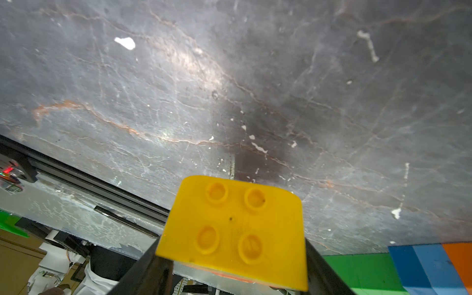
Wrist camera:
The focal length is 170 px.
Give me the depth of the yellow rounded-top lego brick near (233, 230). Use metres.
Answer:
0.064 metres.
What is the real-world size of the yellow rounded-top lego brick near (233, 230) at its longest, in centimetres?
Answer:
Roughly 5.7 centimetres at its longest.
